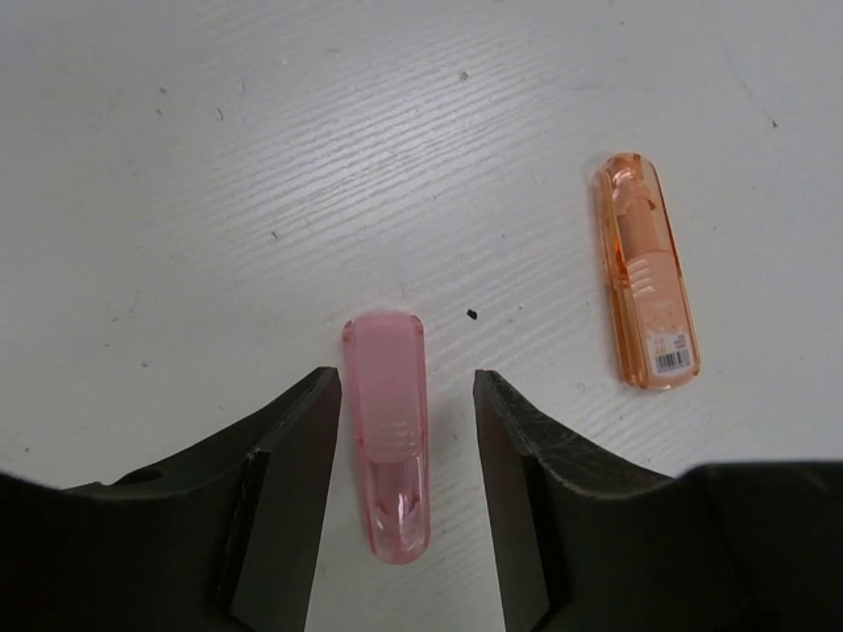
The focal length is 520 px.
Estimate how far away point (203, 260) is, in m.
0.17
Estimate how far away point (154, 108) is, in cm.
16.5
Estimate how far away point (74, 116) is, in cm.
16.1
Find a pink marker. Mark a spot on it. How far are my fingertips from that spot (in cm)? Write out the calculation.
Where the fingertips would meet: pixel (404, 379), depth ~ 14.9 cm
Pink marker: pixel (385, 342), depth ~ 16.8 cm
Forward = object depth - fingertip depth = 16.8 - 14.9 = 1.9 cm
Right of the fingertips ~ -0.7 cm
Down from the fingertips ~ -1.0 cm
Distance = sqrt(forward**2 + right**2 + down**2) = sqrt(1.9**2 + (-0.7)**2 + (-1.0)**2) = 2.3 cm
